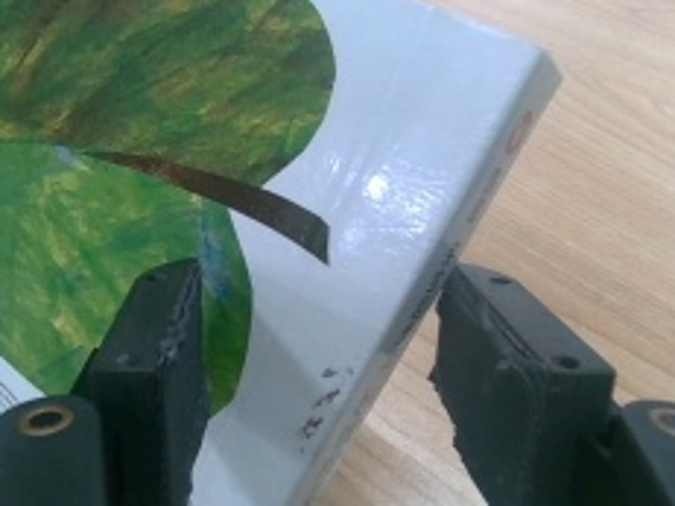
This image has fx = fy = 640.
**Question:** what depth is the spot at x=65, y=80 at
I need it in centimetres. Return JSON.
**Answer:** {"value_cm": 11.7}

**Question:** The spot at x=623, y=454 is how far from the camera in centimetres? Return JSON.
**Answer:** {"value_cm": 6.7}

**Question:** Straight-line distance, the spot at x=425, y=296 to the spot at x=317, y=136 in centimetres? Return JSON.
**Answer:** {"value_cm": 2.8}

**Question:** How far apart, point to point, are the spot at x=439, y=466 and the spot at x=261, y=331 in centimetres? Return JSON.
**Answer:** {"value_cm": 8.1}

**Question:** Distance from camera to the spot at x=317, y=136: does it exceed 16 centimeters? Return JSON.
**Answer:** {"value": false}

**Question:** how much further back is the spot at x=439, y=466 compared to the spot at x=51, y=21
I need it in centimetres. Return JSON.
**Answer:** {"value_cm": 3.5}

